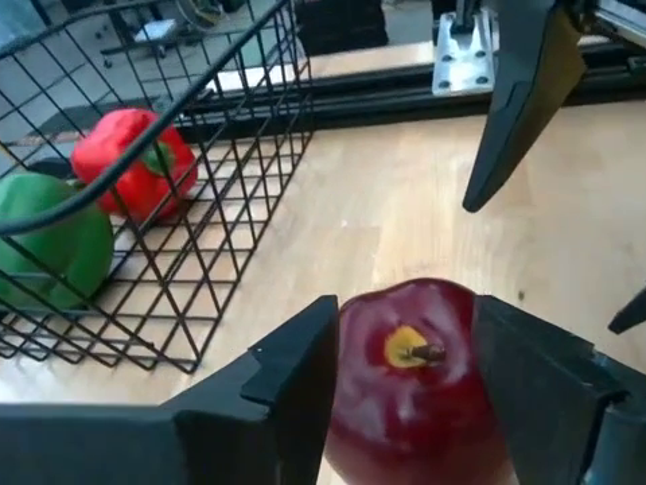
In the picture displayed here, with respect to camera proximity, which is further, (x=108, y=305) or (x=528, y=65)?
(x=108, y=305)

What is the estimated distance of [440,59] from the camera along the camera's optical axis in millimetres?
388

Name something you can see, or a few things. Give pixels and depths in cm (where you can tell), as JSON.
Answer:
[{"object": "basket", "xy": [137, 243]}, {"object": "dark red apple", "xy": [408, 377], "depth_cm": 11.2}, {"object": "shiny red pepper", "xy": [124, 140]}]

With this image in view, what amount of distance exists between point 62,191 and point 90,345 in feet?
0.313

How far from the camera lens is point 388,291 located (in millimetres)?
136

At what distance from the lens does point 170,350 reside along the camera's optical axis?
0.821 ft

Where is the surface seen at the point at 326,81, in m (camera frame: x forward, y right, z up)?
(0.426, 0.004, 0.156)

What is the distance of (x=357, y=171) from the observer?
1.097ft

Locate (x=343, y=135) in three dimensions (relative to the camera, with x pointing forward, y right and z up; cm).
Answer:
(38.1, 1.9, 9.3)

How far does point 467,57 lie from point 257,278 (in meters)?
0.270

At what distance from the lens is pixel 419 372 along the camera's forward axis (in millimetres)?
113

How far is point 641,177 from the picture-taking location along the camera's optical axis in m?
0.249

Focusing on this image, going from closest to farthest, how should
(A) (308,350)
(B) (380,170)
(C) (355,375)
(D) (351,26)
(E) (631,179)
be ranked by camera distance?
(A) (308,350)
(C) (355,375)
(E) (631,179)
(B) (380,170)
(D) (351,26)

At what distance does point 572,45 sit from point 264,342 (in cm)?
15.2

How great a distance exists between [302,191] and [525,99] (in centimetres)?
20.7

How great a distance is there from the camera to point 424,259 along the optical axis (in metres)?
0.249

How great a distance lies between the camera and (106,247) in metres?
0.296

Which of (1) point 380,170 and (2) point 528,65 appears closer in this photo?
(2) point 528,65
